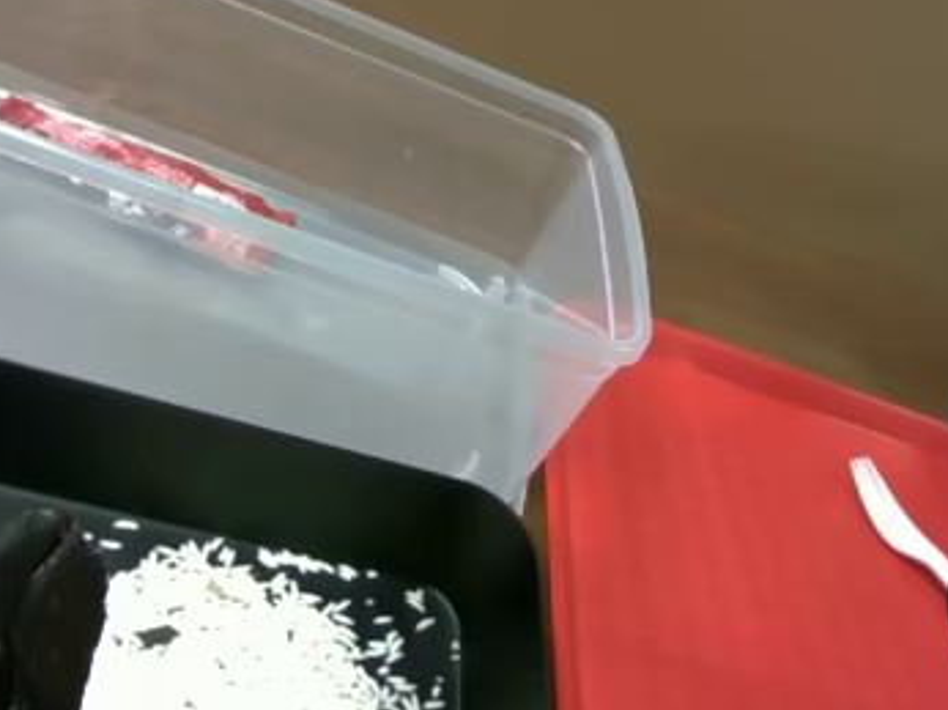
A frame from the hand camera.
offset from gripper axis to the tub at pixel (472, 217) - left by 2.7 cm, then down by 10.8 cm
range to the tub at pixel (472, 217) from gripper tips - 34.5 cm
